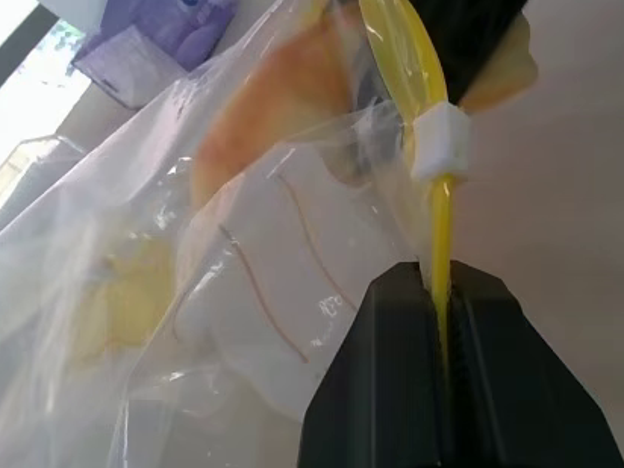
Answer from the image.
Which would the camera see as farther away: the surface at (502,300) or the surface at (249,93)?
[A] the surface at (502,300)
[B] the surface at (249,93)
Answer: B
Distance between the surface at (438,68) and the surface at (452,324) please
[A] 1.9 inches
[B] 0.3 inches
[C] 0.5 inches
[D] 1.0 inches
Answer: A
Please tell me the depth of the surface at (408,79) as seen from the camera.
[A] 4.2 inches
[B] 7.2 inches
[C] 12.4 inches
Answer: A
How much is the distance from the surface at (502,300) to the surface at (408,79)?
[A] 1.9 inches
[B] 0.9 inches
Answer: A
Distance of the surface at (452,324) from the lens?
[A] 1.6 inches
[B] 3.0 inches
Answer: B
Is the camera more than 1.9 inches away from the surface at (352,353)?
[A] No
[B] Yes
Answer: B
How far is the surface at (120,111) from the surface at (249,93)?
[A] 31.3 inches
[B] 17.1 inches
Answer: B
